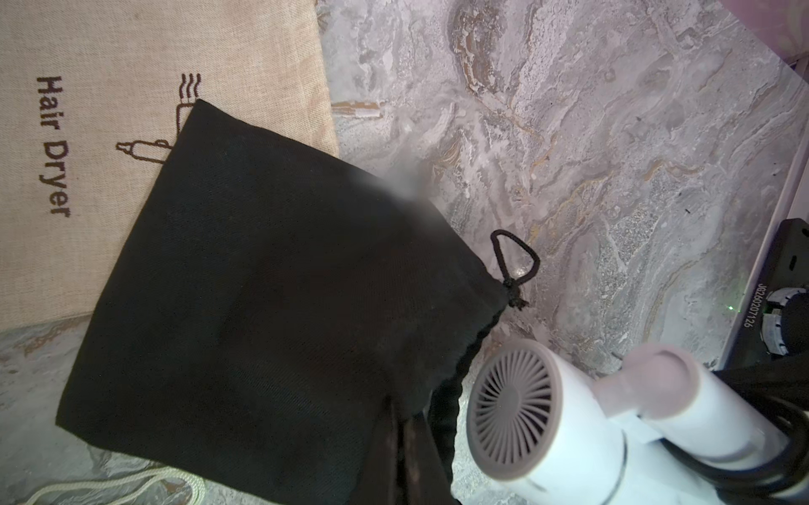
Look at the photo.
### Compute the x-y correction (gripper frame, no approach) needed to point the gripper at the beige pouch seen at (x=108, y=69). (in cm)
20.1 centimeters left, 10.3 centimeters up

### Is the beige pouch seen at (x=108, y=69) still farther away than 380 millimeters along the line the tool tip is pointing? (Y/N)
N

